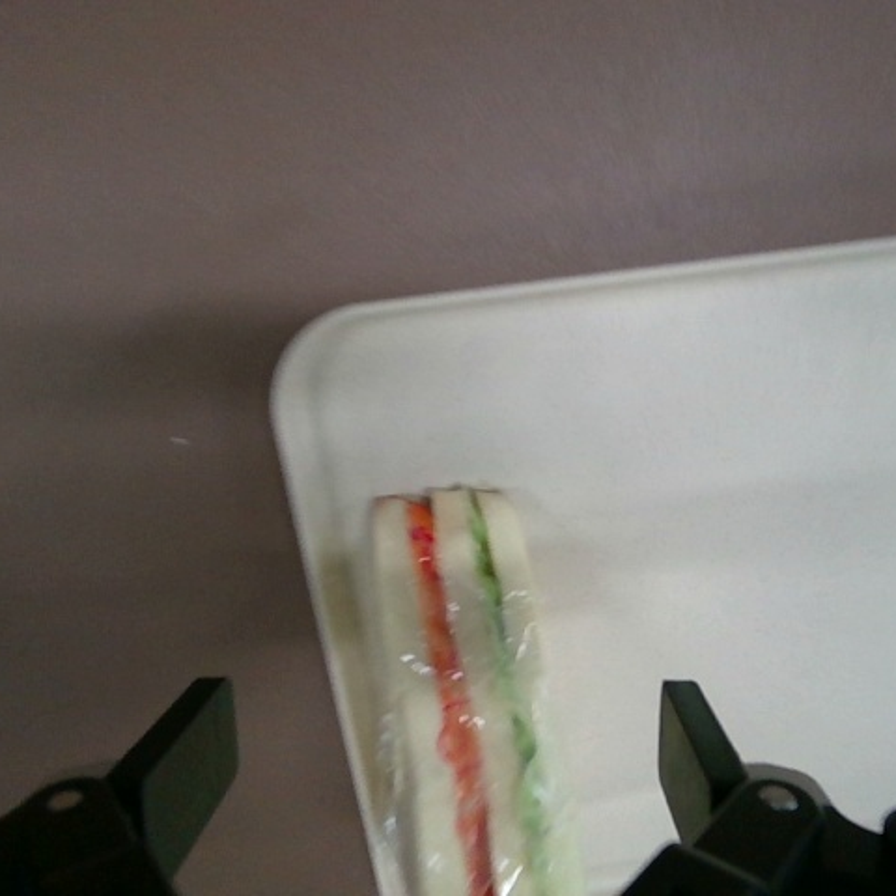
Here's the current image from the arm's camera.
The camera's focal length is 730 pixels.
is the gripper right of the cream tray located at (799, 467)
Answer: No.
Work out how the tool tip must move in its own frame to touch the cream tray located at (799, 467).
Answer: Right: 0.121 meters, up: 0.031 meters, forward: 0.109 meters.
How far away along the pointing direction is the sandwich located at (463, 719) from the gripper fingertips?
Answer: 0.046 meters.
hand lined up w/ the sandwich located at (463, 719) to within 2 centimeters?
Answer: No.
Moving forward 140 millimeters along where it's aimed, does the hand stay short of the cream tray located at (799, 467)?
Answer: No.
